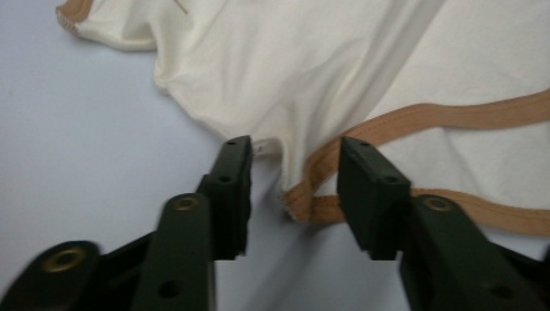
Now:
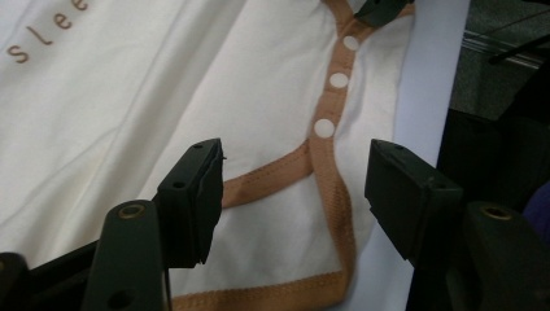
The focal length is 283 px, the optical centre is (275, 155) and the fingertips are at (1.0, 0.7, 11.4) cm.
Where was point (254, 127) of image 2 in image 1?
[499, 62]
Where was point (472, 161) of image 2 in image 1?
out of view
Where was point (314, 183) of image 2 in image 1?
out of view
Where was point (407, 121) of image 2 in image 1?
out of view
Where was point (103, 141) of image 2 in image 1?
[352, 47]
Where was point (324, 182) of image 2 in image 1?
out of view
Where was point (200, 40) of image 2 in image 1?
out of view
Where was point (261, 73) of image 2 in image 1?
[507, 11]
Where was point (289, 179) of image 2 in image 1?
[539, 117]
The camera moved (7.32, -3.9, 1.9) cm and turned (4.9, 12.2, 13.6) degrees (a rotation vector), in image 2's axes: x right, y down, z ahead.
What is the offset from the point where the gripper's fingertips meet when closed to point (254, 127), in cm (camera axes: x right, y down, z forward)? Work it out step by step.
Same point in image 1: (499, 62)
Lens distortion: small
Corrected for the turn = (499, 62) rotated by (-4.9, -12.2, -13.6) degrees = (390, 61)
Parallax in x = 390 - 254 = 136 px
Pixels from centre = 390 - 275 = 115 px
Depth = (focal length * move right - pixels from centre * move ahead) / parallax = (283 * 7.32 - 115 * 1.9) / 136 = (2071.56 - 218.5) / 136 = 1853.06 / 136 = 13.6 cm
Right of the camera = (x - centre x) * depth / focal length = (254 - 275) * 13.6 / 283 = -1.0 cm
Down from the camera = (y - centre y) * depth / focal length = (127 - 155) * 13.6 / 283 = -1.3 cm
Offset = (right, down, depth) - fingertips = (-1.0, -1.3, 13.6) - (1.0, 0.7, 11.4) = (-2.0, -2.0, 2.2) cm
If I closed now, would that point be between the fingertips? no
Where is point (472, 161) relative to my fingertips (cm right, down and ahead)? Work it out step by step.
Same point in image 1: out of view, so can't triangulate
Estimated depth: about 23.4 cm
Right of the camera: about 16.5 cm
Down from the camera: about 0.5 cm
Offset = (right, down, depth) - fingertips = (16.5, 0.5, 23.4) - (1.0, 0.7, 11.4) = (15.5, -0.2, 12.0) cm
If I closed now, would that point be between the fingertips? no
